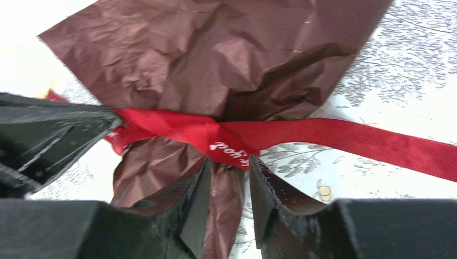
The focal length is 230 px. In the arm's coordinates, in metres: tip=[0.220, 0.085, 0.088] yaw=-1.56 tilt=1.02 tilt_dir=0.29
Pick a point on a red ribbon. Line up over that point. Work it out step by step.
Red ribbon: at (226, 140)
Where the gripper would land: (242, 159)
Offset right in the picture ≈ -0.011 m
Offset up in the picture ≈ 0.013 m
Picture right, in the arm's axes = (cos(yaw), sin(yaw)) = (cos(-1.56), sin(-1.56)) = (0.011, -1.000)
Picture up, in the arm's axes = (-sin(yaw), cos(yaw)) = (1.000, 0.011)
Move = offset right × picture right + offset up × picture up = -0.011 × (0.011, -1.000) + 0.013 × (1.000, 0.011) = (0.013, 0.011) m
Goal = tip + move = (0.220, 0.085) + (0.013, 0.011) = (0.233, 0.096) m
Distance to move = √(0.013² + 0.011²) = 0.017 m
Lined up before the move (within 0.02 m)? 0.017 < 0.02, so yes
